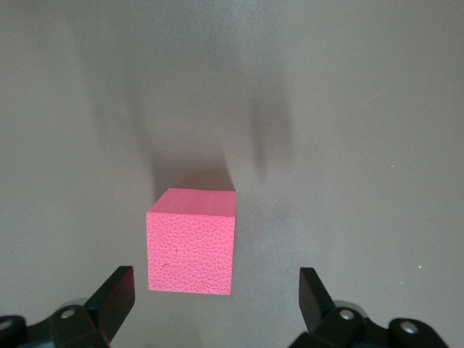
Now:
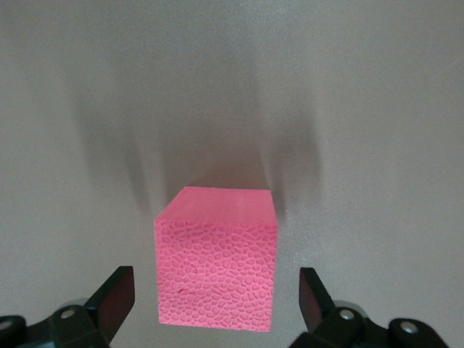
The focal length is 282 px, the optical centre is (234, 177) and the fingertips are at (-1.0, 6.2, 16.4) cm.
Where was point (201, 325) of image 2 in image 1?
[180, 291]
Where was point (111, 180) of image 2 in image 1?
[110, 181]
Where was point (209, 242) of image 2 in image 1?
[186, 229]
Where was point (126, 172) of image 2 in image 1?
[123, 175]
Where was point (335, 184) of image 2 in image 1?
[285, 188]
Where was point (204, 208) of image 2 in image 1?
[183, 204]
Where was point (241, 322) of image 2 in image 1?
[209, 288]
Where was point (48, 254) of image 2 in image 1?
[54, 245]
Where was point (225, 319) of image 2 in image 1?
[197, 285]
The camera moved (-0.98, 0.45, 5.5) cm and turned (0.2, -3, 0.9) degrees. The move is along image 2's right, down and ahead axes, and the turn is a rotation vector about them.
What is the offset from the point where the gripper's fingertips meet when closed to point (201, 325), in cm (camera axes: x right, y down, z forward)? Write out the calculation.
Match in image 1: (180, 291)
Lens distortion: small
Without the rotation = (180, 291) rotated by (-0.2, 3, -0.9) degrees = (197, 292)
Disparity in y = 292 - 325 = -33 px
Pixels from centre = 292 - 177 = 115 px
Depth = (focal length · move down - pixels from centre · move ahead) / disparity = (282 · 0.45 - 115 · 5.5) / (-33) = (126.9 - 632.5) / (-33) = -505.6 / (-33) = 15.3 cm
Right of the camera = (x - centre x) · depth / focal length = (201 - 234) · 15.3 / 282 = -1.8 cm
Down from the camera = (y - centre y) · depth / focal length = (325 - 177) · 15.3 / 282 = 8.0 cm
From the fingertips = (right, down, depth) - fingertips = (-1.8, 8.0, 15.3) - (-1.0, 6.2, 16.4) = (-0.8, 1.8, -1.1) cm
Would the fingertips close on that exact spot? no
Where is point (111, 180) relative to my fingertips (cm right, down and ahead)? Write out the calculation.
Match in image 1: (110, 181)
Lens distortion: small
Without the rotation = (110, 181) rotated by (-0.2, 3, -0.9) degrees = (127, 184)
Disparity in x = 127 - 111 = 16 px
Pixels from centre = 127 - 234 = -107 px
Depth = (focal length · move right - pixels from centre · move ahead) / disparity = (282 · (-0.98) - (-107) · 5.5) / 16 = (-276.36 - (-588.5)) / 16 = 312.14 / 16 = 19.5 cm
Right of the camera = (x - centre x) · depth / focal length = (111 - 234) · 19.5 / 282 = -8.5 cm
Down from the camera = (y - centre y) · depth / focal length = (180 - 177) · 19.5 / 282 = 0.2 cm
From the fingertips = (right, down, depth) - fingertips = (-8.5, 0.2, 19.5) - (-1.0, 6.2, 16.4) = (-7.5, -6.0, 3.1) cm
Would the fingertips close on that exact spot? no
